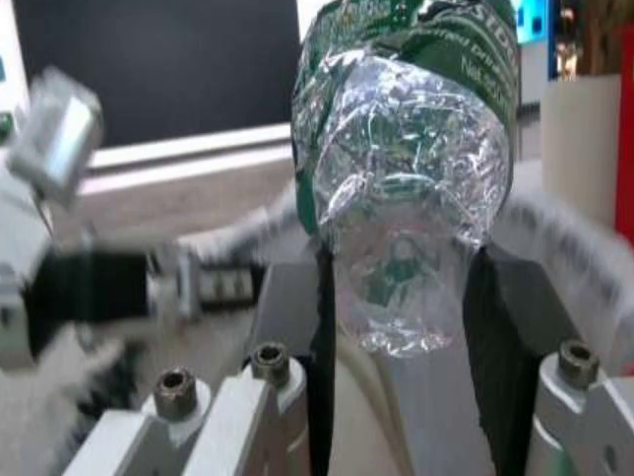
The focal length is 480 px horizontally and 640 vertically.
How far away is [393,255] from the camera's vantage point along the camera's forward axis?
0.396ft

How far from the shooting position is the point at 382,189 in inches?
4.44

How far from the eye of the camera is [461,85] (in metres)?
0.117

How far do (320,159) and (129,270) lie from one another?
0.357 ft

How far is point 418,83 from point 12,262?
6.16 inches

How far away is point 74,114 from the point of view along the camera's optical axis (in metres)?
0.208

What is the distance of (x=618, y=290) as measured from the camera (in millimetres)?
178

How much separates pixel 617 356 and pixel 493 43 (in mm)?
118

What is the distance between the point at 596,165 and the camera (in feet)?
4.499

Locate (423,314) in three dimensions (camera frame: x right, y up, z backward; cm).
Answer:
(2.9, -1.5, -12.5)

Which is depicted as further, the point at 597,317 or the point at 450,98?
the point at 597,317

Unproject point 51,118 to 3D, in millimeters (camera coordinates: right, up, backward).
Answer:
(-108, 36, -204)

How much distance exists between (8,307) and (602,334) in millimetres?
229

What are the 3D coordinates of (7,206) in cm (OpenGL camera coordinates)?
(-11.7, 0.9, -19.0)

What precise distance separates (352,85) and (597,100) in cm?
151.5

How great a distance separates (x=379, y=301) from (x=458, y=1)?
0.203ft

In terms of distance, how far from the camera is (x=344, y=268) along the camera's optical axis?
12.5 cm

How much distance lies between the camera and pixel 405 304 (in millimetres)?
125

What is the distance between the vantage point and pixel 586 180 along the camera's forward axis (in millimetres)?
1389
